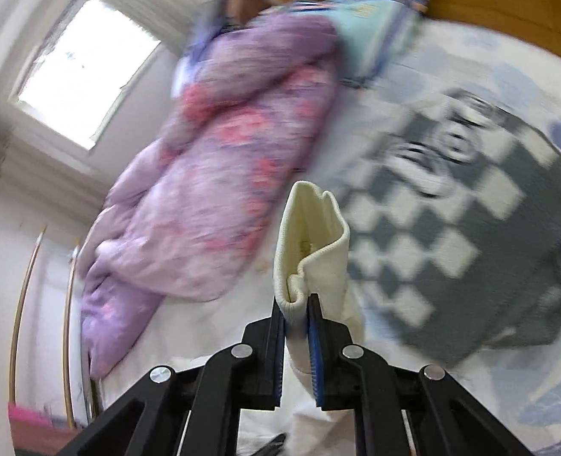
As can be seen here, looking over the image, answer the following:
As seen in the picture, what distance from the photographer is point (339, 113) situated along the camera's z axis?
2.001 feet

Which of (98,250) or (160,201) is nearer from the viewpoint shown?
(160,201)

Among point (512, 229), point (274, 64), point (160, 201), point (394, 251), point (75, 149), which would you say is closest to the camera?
point (512, 229)

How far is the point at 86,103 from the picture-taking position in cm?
201.3

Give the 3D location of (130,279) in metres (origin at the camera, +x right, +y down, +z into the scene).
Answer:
(-0.481, 0.157, 0.741)

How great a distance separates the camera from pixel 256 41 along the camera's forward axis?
47.2 cm

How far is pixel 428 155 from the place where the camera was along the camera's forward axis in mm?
295

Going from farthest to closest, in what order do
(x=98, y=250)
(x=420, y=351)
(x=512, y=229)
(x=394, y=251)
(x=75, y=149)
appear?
(x=75, y=149)
(x=98, y=250)
(x=394, y=251)
(x=420, y=351)
(x=512, y=229)

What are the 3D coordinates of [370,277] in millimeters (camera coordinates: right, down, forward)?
(124, 69, 349)

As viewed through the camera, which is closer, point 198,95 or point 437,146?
point 437,146

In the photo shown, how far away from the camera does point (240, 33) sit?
0.51 metres

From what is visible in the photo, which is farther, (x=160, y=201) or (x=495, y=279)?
(x=160, y=201)

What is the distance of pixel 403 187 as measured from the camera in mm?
323

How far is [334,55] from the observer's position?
59.4 centimetres

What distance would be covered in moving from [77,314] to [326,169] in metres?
2.59

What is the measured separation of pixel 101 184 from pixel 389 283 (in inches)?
123.83

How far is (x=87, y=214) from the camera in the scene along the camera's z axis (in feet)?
8.51

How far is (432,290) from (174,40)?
2810 millimetres

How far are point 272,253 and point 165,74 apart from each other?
2558 mm

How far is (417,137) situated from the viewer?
0.31 metres

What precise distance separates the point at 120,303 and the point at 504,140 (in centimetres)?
113.0

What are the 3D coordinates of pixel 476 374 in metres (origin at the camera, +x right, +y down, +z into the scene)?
(0.265, 0.196, 0.246)

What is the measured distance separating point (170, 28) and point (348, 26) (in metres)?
2.24
